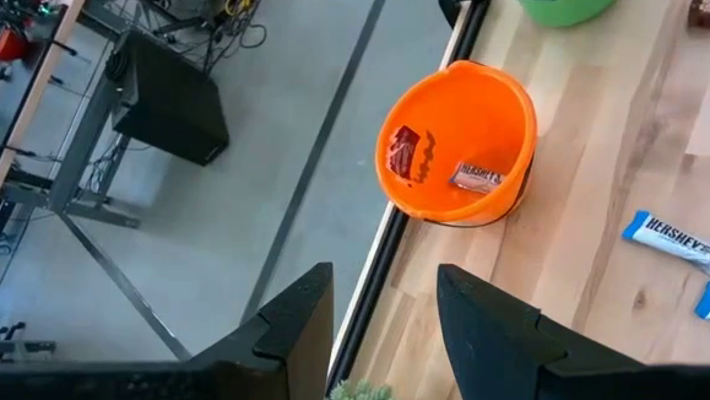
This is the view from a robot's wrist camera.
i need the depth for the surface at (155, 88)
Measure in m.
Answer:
2.07 meters
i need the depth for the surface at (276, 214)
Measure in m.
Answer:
1.97 meters
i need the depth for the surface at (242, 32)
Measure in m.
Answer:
2.65 meters
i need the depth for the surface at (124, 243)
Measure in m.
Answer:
2.79 meters
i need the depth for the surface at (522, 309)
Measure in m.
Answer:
0.08 meters
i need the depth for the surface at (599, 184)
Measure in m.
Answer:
0.43 meters
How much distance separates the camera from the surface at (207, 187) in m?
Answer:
2.39 meters
